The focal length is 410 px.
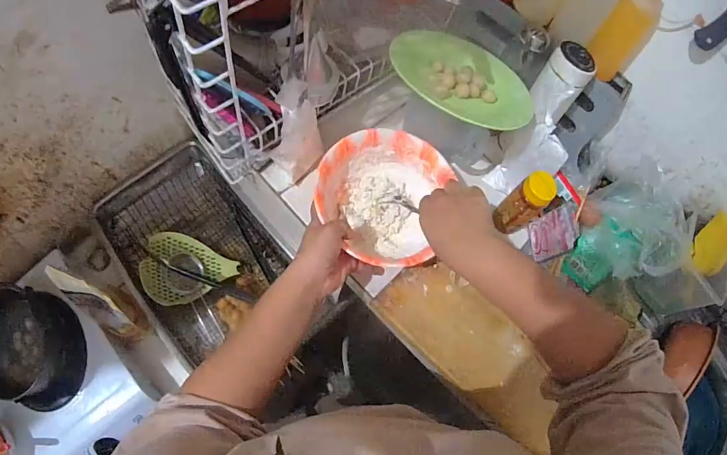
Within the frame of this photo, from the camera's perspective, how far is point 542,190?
503 mm

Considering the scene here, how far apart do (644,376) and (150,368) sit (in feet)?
2.466

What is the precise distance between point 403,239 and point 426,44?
26.6 cm

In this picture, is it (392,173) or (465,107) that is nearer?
(465,107)

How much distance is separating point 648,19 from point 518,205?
13.00 inches

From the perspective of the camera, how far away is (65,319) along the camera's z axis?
55.1 centimetres

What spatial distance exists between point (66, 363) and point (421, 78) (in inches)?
28.51

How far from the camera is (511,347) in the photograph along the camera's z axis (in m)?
0.503

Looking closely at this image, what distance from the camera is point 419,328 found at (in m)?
0.503

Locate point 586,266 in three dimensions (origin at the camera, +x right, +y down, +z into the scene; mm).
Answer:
(362, 69, 585)

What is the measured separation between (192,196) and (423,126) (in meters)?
0.481

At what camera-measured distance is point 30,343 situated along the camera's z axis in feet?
1.629

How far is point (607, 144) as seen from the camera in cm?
60.7

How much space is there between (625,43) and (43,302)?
1.018 m

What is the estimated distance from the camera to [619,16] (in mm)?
408

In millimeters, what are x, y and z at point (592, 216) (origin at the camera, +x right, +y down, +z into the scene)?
(367, -11, 575)

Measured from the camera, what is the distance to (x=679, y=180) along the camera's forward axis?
51.6 centimetres

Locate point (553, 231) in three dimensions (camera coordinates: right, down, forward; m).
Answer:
(0.279, 0.010, 0.550)

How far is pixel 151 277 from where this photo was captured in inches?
26.27
